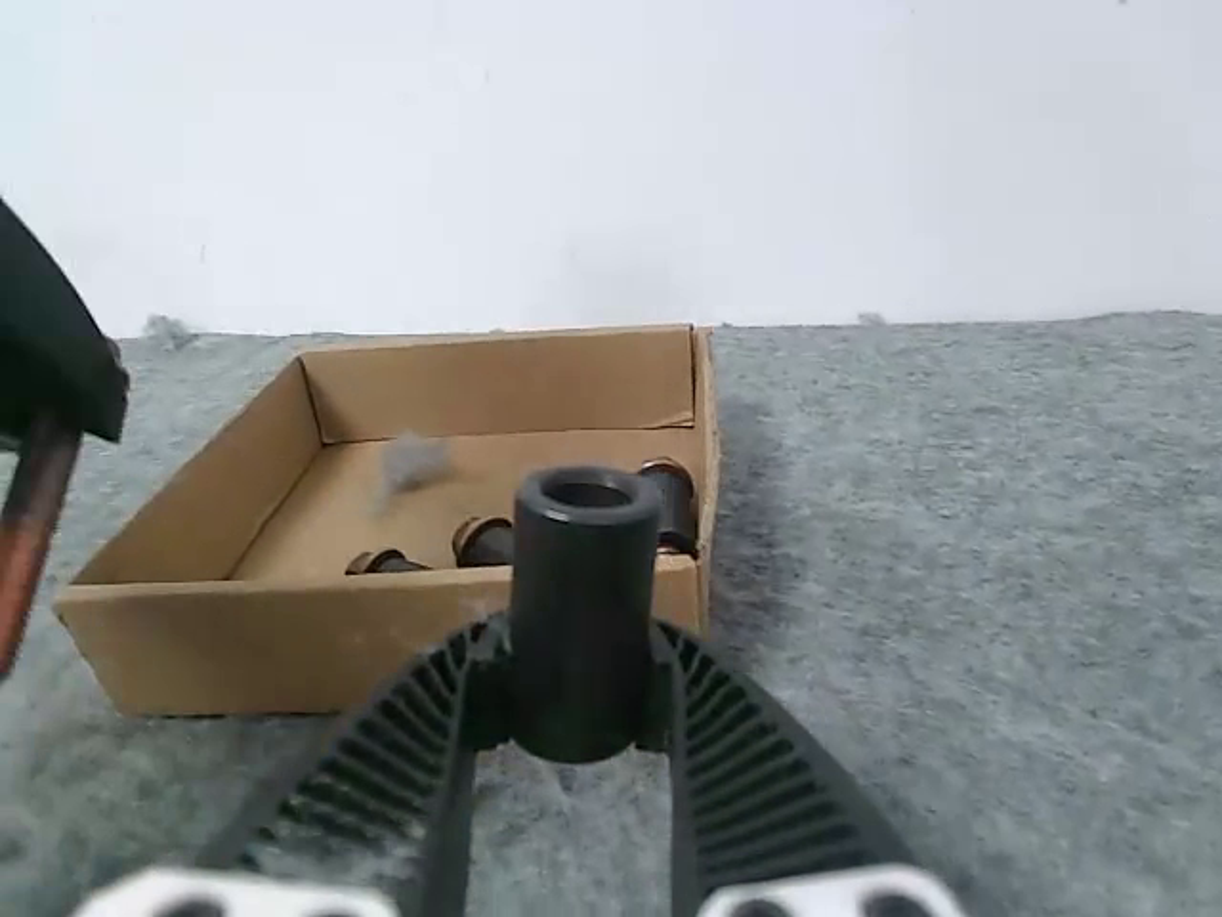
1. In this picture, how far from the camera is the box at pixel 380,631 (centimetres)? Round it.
20cm
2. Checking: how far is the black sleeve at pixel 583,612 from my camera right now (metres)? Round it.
0.10m
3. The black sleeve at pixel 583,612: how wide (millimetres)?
18mm
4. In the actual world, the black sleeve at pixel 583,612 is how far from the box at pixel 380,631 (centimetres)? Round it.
12cm
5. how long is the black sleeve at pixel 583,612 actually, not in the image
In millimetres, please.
39mm
